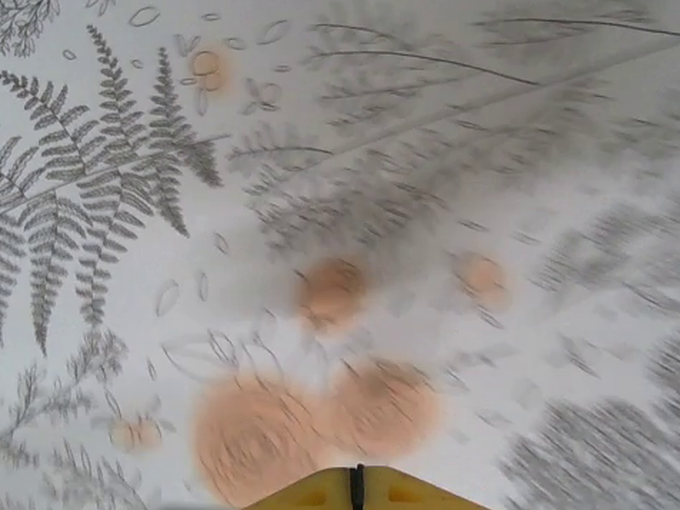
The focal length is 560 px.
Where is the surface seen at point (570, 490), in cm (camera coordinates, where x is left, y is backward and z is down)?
(-6.7, -15.7, 6.9)

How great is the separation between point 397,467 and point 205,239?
0.09 meters

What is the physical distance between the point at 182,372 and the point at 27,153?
94 mm

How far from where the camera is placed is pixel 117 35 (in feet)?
0.62

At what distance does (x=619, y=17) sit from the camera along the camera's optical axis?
0.16m

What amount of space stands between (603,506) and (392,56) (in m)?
0.15

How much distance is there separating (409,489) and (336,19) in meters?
0.14

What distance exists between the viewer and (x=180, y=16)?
0.18 meters

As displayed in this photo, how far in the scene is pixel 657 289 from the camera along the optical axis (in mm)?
154

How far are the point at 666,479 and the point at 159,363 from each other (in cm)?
15.9

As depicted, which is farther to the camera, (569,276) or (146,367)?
(146,367)

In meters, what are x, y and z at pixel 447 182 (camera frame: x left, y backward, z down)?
(-0.032, -0.166, -0.021)

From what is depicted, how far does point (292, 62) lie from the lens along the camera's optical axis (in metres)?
0.18

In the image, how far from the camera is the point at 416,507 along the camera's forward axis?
0.243ft

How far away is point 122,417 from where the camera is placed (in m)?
0.19

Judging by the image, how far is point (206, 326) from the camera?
0.18 meters

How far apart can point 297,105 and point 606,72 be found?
0.09 meters

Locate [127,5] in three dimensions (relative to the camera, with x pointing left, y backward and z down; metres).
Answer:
(0.070, -0.188, -0.082)

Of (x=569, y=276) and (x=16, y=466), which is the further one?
(x=16, y=466)

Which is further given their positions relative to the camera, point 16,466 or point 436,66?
point 16,466

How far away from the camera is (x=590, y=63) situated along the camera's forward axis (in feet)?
0.52
